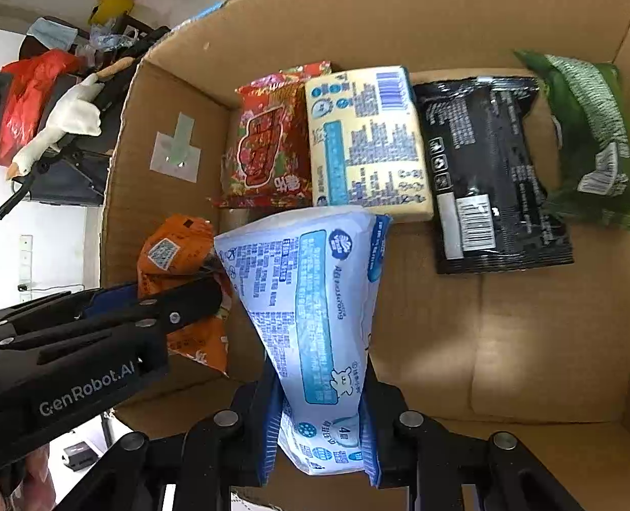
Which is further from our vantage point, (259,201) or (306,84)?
(259,201)

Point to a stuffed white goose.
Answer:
(61, 127)

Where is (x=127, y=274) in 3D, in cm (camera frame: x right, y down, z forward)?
(-11.9, 1.0, 17.4)

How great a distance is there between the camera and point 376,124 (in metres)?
0.149

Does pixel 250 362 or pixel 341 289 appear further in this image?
pixel 250 362

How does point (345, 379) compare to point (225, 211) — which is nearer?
point (345, 379)

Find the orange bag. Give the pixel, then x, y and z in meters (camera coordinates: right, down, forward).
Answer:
(177, 259), at (-0.062, 0.001, 0.133)

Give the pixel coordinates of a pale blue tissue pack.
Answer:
[313,300]

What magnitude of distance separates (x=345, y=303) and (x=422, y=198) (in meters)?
0.083

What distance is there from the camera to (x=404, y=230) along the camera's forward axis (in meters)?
0.182

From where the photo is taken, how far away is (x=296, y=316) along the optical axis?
9.1cm

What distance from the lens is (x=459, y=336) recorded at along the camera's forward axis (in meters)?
0.165

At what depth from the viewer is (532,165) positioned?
132mm

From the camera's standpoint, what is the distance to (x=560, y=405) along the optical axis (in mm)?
129

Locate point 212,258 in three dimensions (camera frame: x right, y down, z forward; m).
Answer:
(-0.048, 0.001, 0.142)

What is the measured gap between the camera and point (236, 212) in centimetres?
23.7

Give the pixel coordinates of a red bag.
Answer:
(30,92)

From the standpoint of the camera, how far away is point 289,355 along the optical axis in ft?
0.300

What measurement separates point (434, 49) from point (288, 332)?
0.185m

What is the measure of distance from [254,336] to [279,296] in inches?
5.66

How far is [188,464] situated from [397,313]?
0.494ft
